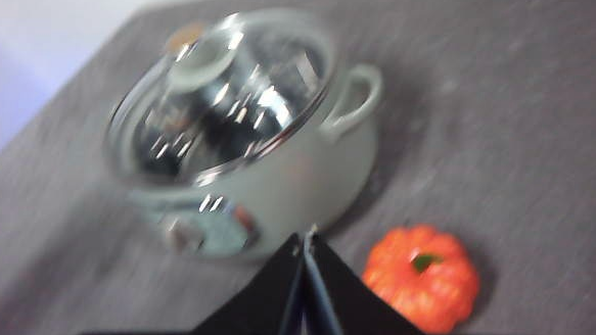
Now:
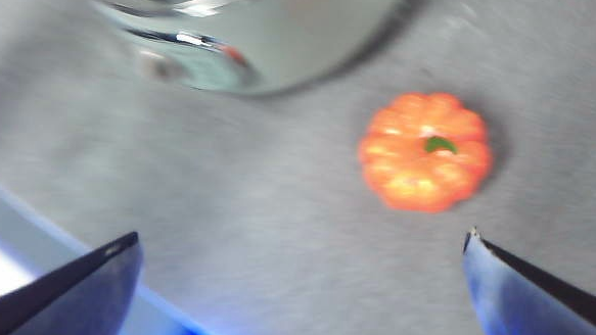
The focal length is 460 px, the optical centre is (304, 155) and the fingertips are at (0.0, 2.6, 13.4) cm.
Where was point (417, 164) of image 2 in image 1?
[413, 283]
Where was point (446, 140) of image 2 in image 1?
[431, 256]
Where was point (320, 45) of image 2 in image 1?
[312, 203]
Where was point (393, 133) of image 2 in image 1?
[386, 262]
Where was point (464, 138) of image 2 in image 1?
[447, 253]
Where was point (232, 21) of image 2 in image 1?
[241, 184]
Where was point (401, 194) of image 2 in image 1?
[405, 311]
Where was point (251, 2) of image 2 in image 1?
[254, 169]
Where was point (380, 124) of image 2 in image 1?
[375, 257]
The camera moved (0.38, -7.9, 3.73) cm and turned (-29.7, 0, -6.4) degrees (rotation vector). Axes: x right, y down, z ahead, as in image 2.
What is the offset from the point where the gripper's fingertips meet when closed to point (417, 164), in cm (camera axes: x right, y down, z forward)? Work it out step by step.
In image 1: (413, 283)
Lens distortion: small
With the camera's turn undone = (413, 283) rotated by (29.7, 0, 6.4) degrees = (410, 51)
Parallax in y = 51 - 164 = -113 px
Pixels from centre = 51 - 155 = -104 px
Depth = (focal length * move down - pixels from centre * move ahead) / parallax = (460 * (-7.9) - (-104) * 3.73) / (-113) = (-3634 - (-387.92)) / (-113) = -3246.08 / (-113) = 28.7 cm
Right of the camera = (x - centre x) * depth / focal length = (417 - 304) * 28.7 / 460 = 7.1 cm
Down from the camera = (y - centre y) * depth / focal length = (164 - 155) * 28.7 / 460 = 0.6 cm
Offset = (right, down, depth) - fingertips = (7.1, 0.6, 28.7) - (0.0, 2.6, 13.4) = (7.1, -2.0, 15.3) cm
Between the fingers? no
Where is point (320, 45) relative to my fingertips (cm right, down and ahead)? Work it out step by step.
In image 1: (312, 203)
Lens distortion: small
With the camera's turn undone = (312, 203) rotated by (29.7, 0, 6.4) degrees = (321, -46)
Parallax in y = -46 - 45 = -91 px
Pixels from centre = -46 - 155 = -201 px
Depth = (focal length * move down - pixels from centre * move ahead) / parallax = (460 * (-7.9) - (-201) * 3.73) / (-91) = (-3634 - (-749.73)) / (-91) = -2884.27 / (-91) = 31.7 cm
Right of the camera = (x - centre x) * depth / focal length = (320 - 304) * 31.7 / 460 = 1.1 cm
Down from the camera = (y - centre y) * depth / focal length = (45 - 155) * 31.7 / 460 = -7.6 cm
Offset = (right, down, depth) - fingertips = (1.1, -7.6, 31.7) - (0.0, 2.6, 13.4) = (1.1, -10.2, 18.3) cm
Between the fingers? no
